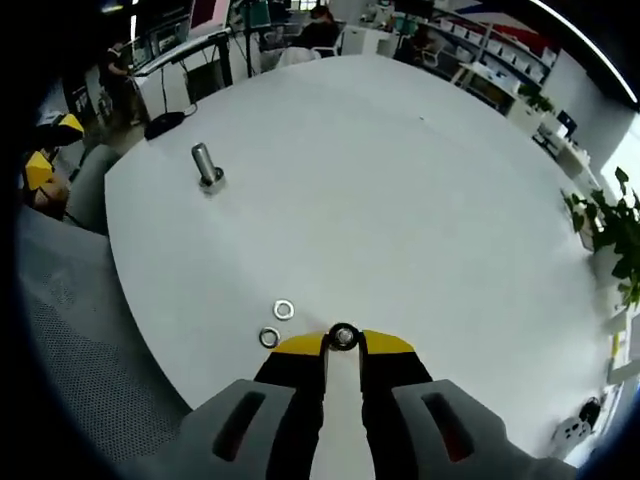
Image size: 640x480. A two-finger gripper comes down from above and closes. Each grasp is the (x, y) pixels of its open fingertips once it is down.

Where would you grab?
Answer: [[195, 181], [217, 152]]

